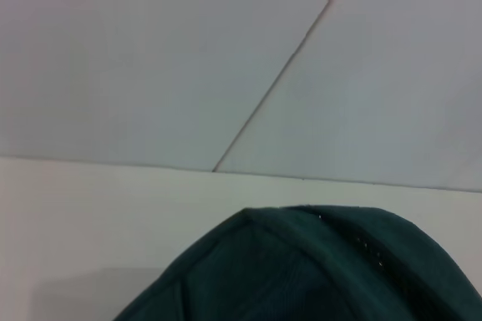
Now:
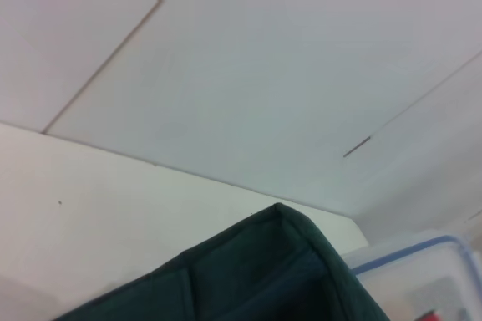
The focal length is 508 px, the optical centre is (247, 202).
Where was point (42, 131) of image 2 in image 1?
[213, 170]
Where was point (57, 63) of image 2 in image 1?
[220, 118]
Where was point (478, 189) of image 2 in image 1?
out of view
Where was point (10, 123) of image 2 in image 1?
[189, 168]
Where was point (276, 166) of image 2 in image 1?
[418, 160]
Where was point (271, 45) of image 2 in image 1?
[399, 60]
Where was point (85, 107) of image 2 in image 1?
[244, 145]
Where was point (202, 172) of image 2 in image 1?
[346, 178]
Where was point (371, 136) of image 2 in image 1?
out of view
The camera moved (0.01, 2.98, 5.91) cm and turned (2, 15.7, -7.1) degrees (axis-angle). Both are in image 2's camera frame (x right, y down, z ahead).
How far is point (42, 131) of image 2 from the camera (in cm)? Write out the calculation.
Match in image 1: (213, 170)
Lens distortion: small
Without the rotation = (213, 170) rotated by (-2, -15.7, 7.1) degrees = (71, 173)
Disparity in y = 173 - 131 = 42 px
Pixels from centre = 173 - 202 = -29 px
Depth = (focal length * move down - pixels from centre * move ahead) / disparity = (508 * 2.98 - (-29) * 5.91) / 42 = (1513.84 - (-171.39)) / 42 = 1685.23 / 42 = 40.1 cm
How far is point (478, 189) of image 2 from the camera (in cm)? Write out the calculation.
Match in image 1: out of view, so can't triangulate
Estimated depth ≈ 105.7 cm
